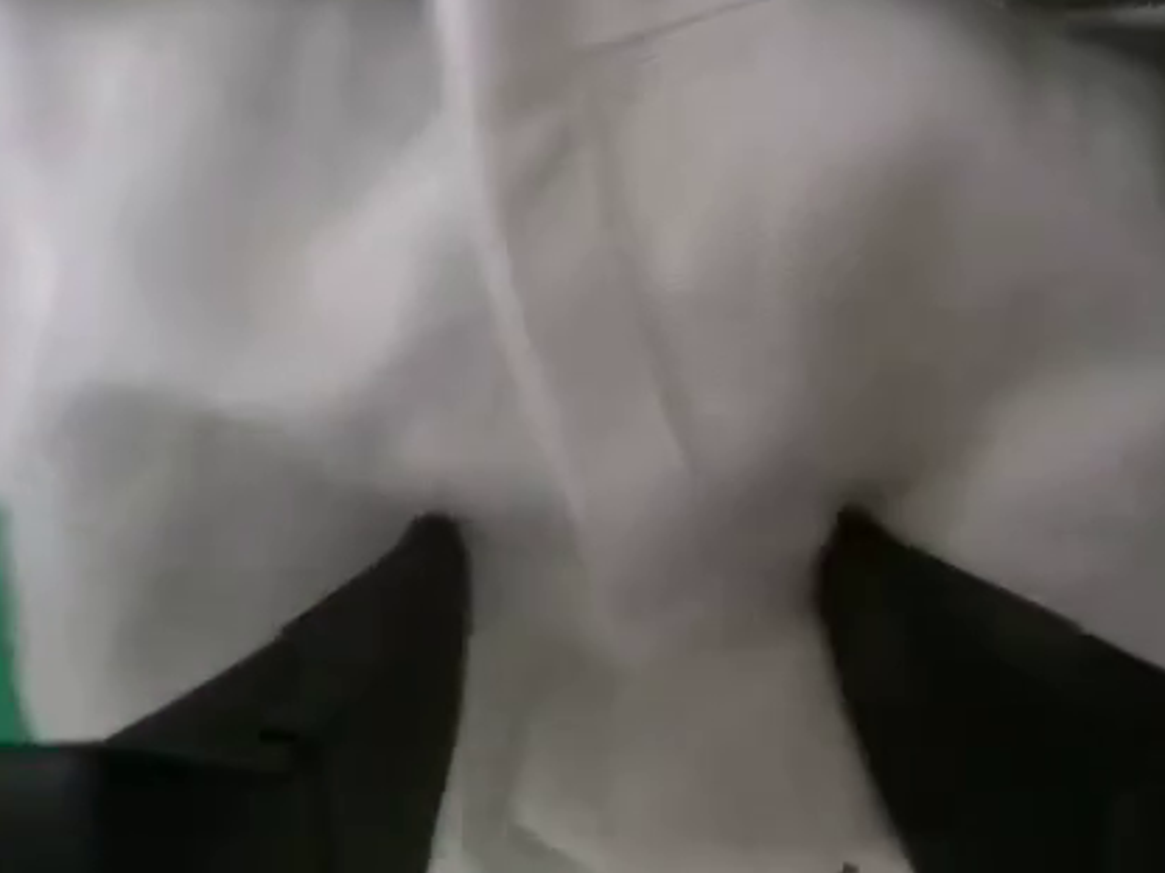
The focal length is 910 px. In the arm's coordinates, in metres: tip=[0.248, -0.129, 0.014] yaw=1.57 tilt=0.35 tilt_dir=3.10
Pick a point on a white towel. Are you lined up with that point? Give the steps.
White towel: at (217, 317)
Going straight down, the gripper lands at: (645, 566)
Error right in the picture ≈ -0.047 m
Error up in the picture ≈ 0.029 m
Picture right, in the arm's axes = (cos(yaw), sin(yaw)) = (cos(1.57), sin(1.57)) = (0.001, 1.000)
Picture up, in the arm's axes = (-sin(yaw), cos(yaw)) = (-1.000, 0.001)
Move = error right * picture right + error up * picture up = -0.047 * (0.001, 1.000) + 0.029 * (-1.000, 0.001) = (-0.029, -0.047) m
New position = tip + move = (0.248, -0.129) + (-0.029, -0.047) = (0.219, -0.176) m
Distance to move = sqrt((-0.029)^2 + (-0.047)^2) = 0.055 m
Lined up (within 0.02 m)? 0.055 >= 0.02, so no
